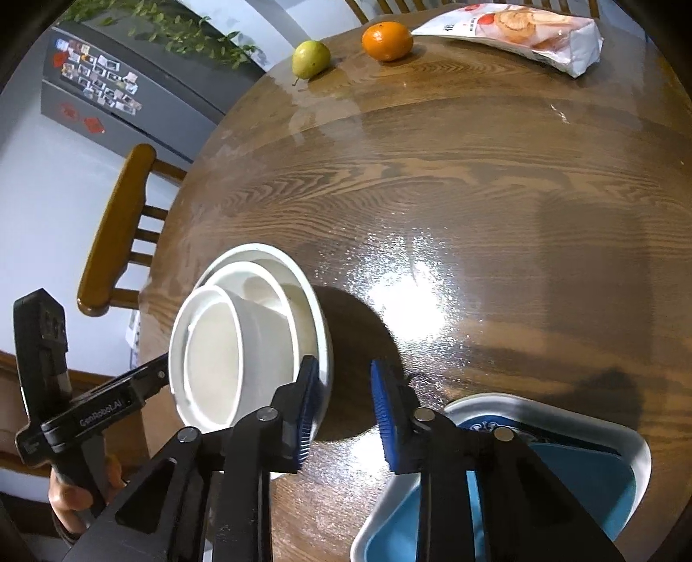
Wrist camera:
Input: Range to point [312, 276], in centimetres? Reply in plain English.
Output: From the lens, point [312, 276] is about 19.6 cm away.
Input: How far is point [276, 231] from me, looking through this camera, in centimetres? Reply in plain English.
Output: The range from the camera to point [276, 231] is 23.2 cm.
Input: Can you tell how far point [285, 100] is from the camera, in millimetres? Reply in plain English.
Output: Point [285, 100] has a depth from the camera of 315 mm.
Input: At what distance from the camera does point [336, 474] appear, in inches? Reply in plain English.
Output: The depth of point [336, 474] is 5.8 in.
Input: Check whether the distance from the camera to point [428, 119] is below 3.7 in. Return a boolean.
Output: False
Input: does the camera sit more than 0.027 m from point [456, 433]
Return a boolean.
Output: True
